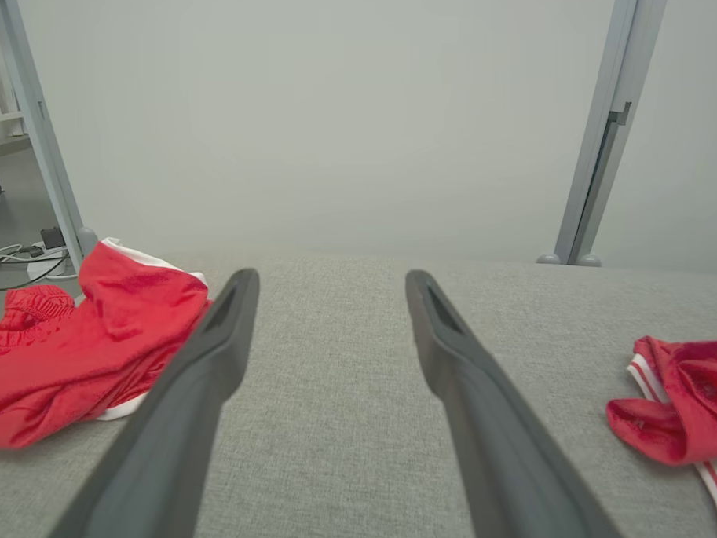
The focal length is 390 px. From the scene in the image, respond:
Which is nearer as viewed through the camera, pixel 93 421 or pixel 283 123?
pixel 93 421

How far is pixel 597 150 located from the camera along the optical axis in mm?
618

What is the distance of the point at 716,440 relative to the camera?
0.608ft

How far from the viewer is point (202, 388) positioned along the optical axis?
2.81 inches

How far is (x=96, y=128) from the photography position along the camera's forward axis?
0.709m

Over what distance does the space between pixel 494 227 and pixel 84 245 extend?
882 millimetres

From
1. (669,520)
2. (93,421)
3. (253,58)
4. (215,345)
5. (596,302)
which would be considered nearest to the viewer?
(215,345)

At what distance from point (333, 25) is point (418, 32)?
13.1cm

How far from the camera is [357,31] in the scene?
574mm

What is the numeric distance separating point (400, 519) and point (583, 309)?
0.807ft

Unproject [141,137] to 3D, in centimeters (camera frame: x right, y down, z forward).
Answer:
(-41.5, -25.2, 70.8)

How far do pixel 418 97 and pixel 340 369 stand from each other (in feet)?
1.631

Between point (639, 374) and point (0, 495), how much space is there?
0.385 metres

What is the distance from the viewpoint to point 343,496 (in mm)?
196

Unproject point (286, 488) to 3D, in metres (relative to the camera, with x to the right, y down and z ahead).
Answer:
(-0.037, 0.114, 0.200)

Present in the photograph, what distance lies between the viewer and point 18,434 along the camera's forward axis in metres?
0.203

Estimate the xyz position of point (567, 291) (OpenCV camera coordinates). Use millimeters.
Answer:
(197, 21, 366)

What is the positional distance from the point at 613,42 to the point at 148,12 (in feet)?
2.381

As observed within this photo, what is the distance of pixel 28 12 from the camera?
2.017ft

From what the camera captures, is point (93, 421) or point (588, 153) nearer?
point (93, 421)

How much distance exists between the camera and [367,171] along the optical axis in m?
0.682

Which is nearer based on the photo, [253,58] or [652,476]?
[652,476]

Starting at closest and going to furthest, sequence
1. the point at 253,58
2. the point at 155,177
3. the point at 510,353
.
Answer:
1. the point at 510,353
2. the point at 253,58
3. the point at 155,177
